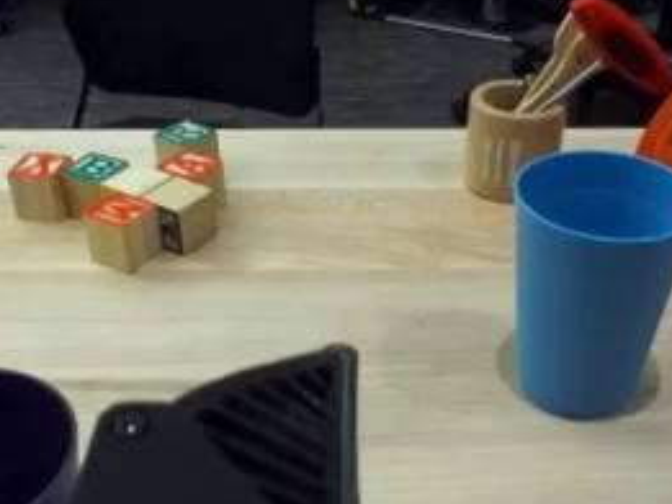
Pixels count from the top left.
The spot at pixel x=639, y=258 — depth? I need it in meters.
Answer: 0.362 meters
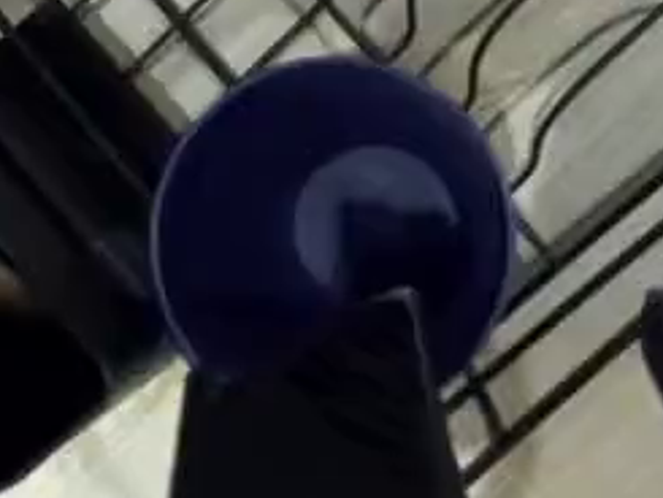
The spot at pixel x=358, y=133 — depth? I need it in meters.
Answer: 0.261 meters
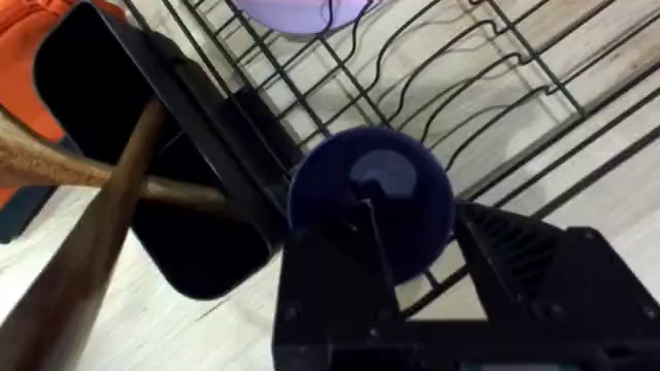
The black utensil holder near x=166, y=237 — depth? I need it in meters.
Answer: 0.192 meters
